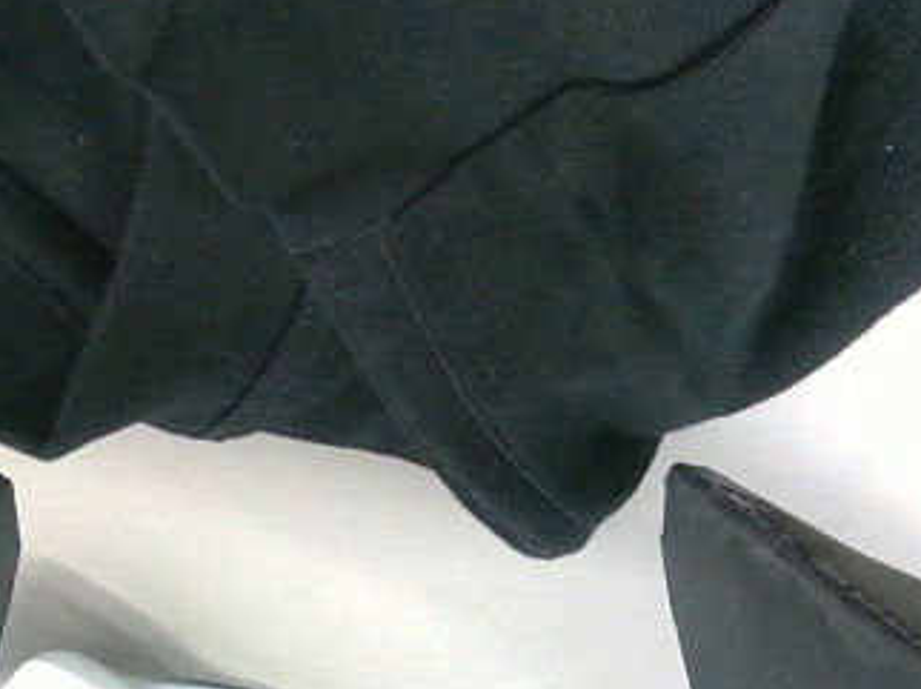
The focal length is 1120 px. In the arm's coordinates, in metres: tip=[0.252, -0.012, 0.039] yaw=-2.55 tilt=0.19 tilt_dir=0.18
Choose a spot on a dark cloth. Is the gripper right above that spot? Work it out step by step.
Dark cloth: at (544, 130)
Spot straight below the gripper: (343, 456)
Offset right in the picture ≈ 0.021 m
Offset up in the picture ≈ 0.058 m
Picture right, in the arm's axes = (cos(yaw), sin(yaw)) = (cos(-2.55), sin(-2.55)) = (-0.830, -0.558)
Picture up, in the arm's axes = (-sin(yaw), cos(yaw)) = (0.558, -0.830)
Move = offset right * picture right + offset up * picture up = 0.021 * (-0.830, -0.558) + 0.058 * (0.558, -0.830) = (0.015, -0.060) m
New position = tip + move = (0.252, -0.012) + (0.015, -0.060) = (0.267, -0.072) m
Distance to move = sqrt(0.015^2 + (-0.060)^2) = 0.062 m
Lined up (within 0.02 m)? 0.062 >= 0.02, so no
